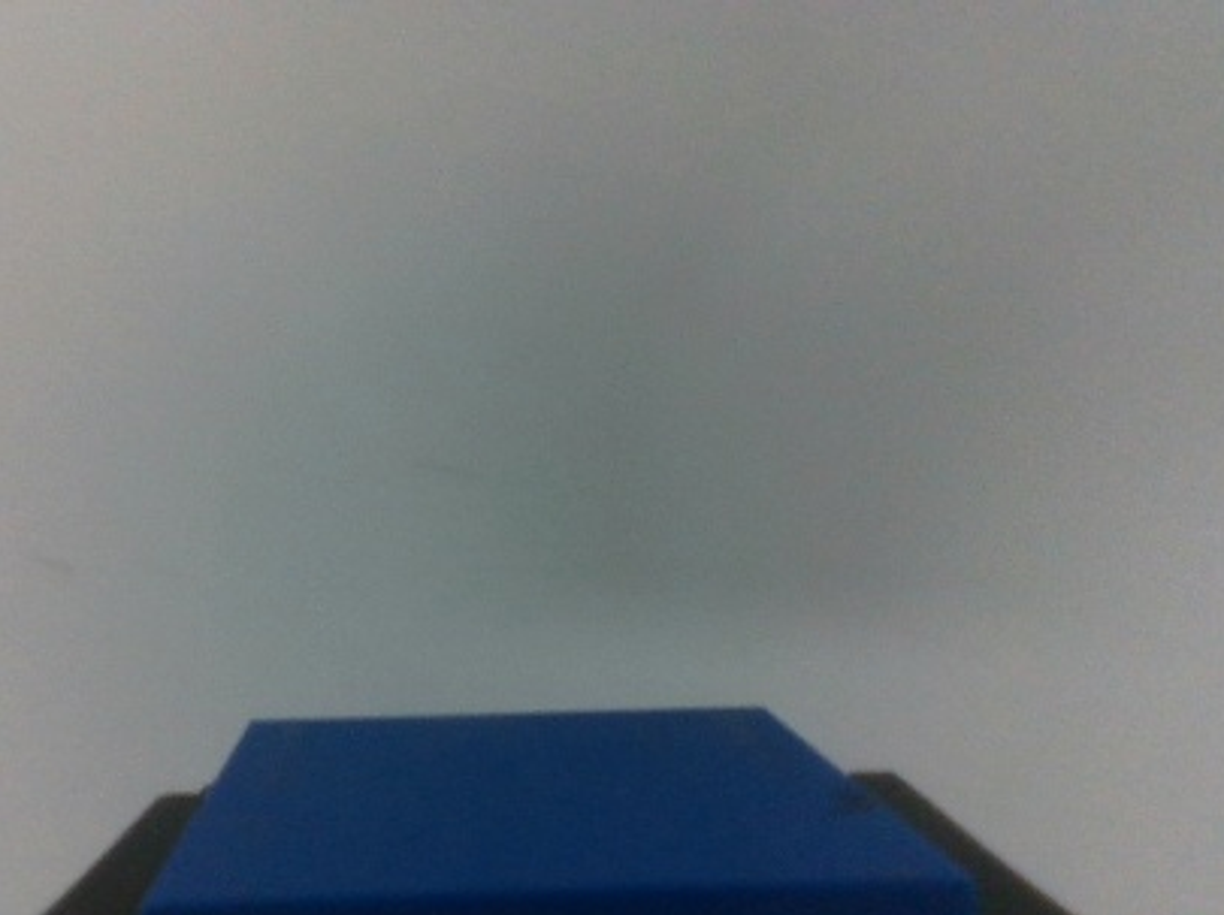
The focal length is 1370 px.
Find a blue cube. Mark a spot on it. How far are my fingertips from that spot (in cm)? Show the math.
Where the fingertips would meet: pixel (525, 900), depth ≈ 11.9 cm
Blue cube: pixel (536, 895), depth ≈ 9.2 cm
Forward = object depth − fingertip depth = 9.2 − 11.9 = -2.7 cm
Right of the fingertips ≈ 0.0 cm
Down from the fingertips ≈ -0.7 cm
Straight-line distance = √(forward² + right² + down²) = √((-2.7)² + 0.0² + (-0.7)²) = 2.8 cm
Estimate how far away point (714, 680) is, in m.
0.194
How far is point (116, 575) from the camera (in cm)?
18.7
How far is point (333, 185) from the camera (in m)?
0.185
